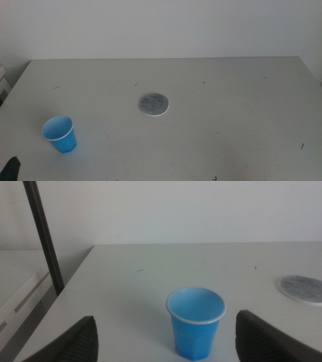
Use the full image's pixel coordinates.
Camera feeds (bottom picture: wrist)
Checking: how far is the point at (36, 301) from my camera right now? Use cm.
Roughly 51.9 centimetres.
camera to the dark vertical pole located at (44, 236) longer than camera to the point at (180, 237)? True or false?
False.
Please determine whether the point at (310, 313) is closer to the camera than the mat located at (302, 287). True or false?
True.
What's the z-distance of the point at (243, 262) from the camera? Use cm.
Its depth is about 54.7 centimetres.
Is the point at (56, 346) further away from the camera than the point at (101, 206)? True or false?
False.
Find the depth of the point at (256, 211). Use cm.
About 60.5 centimetres from the camera.
Please compute the straight-line distance between the dark vertical pole located at (44, 236) and the mat located at (302, 287). Use cm.
About 49.4 centimetres.
